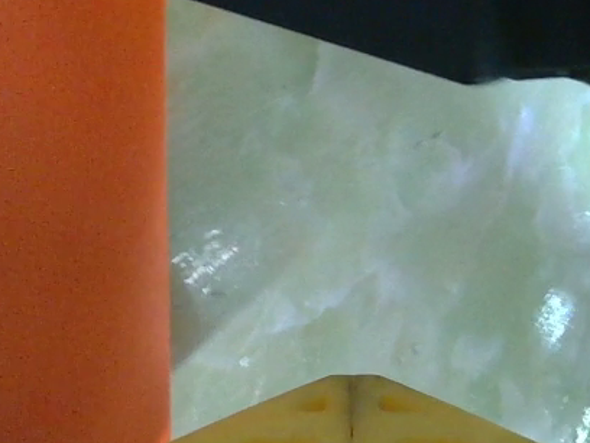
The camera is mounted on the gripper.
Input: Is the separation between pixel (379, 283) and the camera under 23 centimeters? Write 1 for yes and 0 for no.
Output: 1
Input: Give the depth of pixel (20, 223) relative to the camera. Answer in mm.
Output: Roughly 88 millimeters.
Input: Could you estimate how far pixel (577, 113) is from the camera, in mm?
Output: Roughly 182 millimeters.
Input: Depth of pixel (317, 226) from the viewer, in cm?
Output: Maybe 12.2 centimeters.
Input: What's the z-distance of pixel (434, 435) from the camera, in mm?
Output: Maybe 71 millimeters.
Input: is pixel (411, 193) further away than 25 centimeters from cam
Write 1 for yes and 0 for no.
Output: 0
